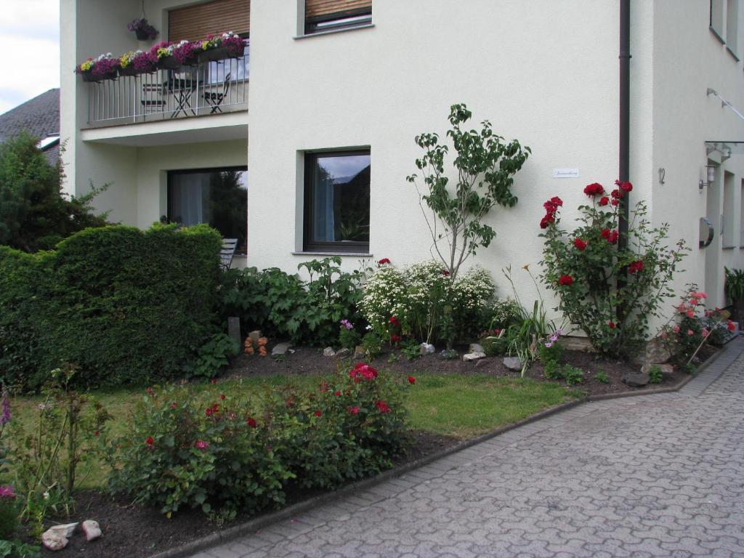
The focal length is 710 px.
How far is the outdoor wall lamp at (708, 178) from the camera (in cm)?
1075.8
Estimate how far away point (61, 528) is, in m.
3.73
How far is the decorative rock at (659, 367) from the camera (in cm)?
800.8
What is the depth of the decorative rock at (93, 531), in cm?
377.1
